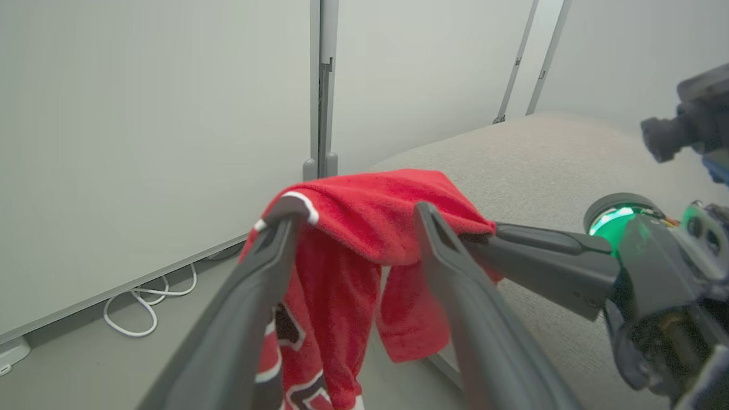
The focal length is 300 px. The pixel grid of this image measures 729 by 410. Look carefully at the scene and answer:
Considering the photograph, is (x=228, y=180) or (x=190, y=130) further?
(x=228, y=180)

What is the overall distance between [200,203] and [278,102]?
0.285 meters

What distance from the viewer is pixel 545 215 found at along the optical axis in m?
0.437

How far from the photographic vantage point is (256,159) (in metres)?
0.706

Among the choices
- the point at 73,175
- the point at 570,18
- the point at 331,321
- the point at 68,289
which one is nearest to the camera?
the point at 331,321

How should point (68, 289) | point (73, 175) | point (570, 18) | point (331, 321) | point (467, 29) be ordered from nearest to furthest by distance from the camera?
point (331, 321)
point (73, 175)
point (68, 289)
point (467, 29)
point (570, 18)

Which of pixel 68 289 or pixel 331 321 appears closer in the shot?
pixel 331 321

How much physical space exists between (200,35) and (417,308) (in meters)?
0.595

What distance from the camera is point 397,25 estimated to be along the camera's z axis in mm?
796

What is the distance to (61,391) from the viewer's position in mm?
510

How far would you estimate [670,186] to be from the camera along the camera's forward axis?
0.555 m

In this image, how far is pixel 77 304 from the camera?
0.575 m

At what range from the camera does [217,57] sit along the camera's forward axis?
21.64 inches

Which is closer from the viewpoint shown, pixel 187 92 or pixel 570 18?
pixel 187 92

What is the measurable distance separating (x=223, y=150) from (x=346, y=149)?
36.1 cm

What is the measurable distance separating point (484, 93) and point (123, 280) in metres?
1.385

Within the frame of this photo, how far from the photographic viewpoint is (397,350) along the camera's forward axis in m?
0.172

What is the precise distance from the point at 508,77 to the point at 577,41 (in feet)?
0.978

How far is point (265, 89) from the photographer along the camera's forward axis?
0.643m

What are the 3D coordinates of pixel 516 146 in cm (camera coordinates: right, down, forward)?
(33.9, -13.1, 66.1)

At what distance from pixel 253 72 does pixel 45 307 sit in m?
0.594

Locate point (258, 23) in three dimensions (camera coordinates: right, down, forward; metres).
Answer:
(-0.208, -0.358, 0.570)

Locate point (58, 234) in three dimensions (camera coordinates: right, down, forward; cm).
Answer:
(-52.9, 5.3, 50.4)
